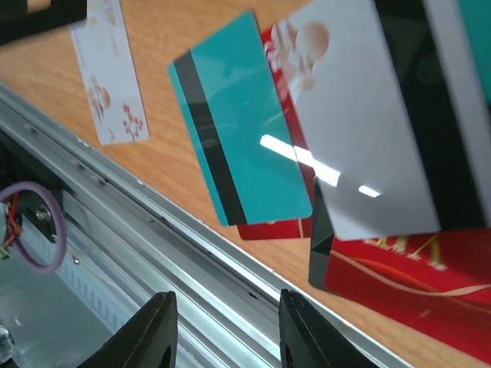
Is the white card near <99, 39> located right of the jaws in this frame?
No.
In the frame, is the teal credit card near <222, 78> to the right or to the left of the white card near <99, 39>?
Right.
Can you tell me whether the gripper should move up or down in the image to get away from the white card near <99, 39>?
Down.
